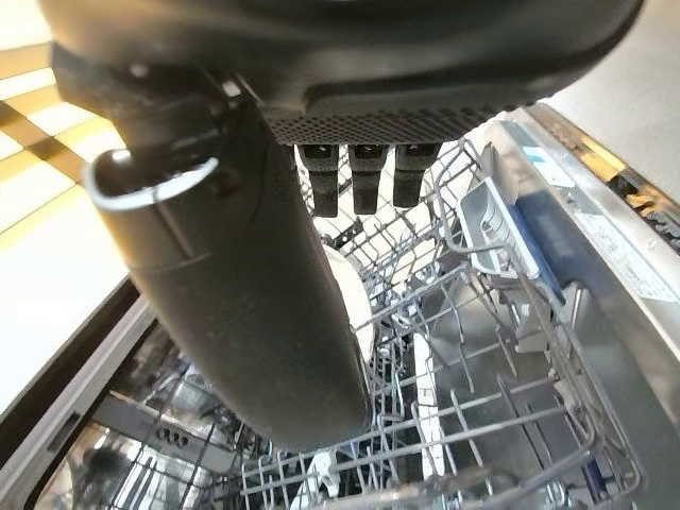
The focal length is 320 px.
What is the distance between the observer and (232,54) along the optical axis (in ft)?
0.162

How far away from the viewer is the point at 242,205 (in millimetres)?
58

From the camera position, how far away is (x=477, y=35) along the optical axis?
4.7 centimetres

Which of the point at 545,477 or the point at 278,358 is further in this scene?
the point at 545,477

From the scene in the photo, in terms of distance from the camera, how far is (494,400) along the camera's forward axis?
0.859ft

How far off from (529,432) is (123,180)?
27.7 centimetres

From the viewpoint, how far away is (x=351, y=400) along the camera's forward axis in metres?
0.092

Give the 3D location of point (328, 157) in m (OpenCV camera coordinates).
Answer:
(-0.005, -0.046, 0.137)

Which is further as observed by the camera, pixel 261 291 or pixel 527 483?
pixel 527 483

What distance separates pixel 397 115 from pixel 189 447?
46.1 cm

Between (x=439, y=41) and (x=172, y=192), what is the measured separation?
0.048 metres

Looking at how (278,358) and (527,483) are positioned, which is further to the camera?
(527,483)

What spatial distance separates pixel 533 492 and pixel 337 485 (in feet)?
0.577

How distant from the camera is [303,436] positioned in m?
0.090

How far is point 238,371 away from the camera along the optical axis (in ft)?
0.243

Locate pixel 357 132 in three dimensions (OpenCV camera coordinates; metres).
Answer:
(0.005, -0.034, 0.082)

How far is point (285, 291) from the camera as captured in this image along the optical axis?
69mm

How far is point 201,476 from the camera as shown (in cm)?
39.2

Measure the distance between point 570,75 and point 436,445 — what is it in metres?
0.259

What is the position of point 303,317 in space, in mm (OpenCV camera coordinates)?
(-8, 12, 74)

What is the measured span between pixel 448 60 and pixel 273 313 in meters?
0.057
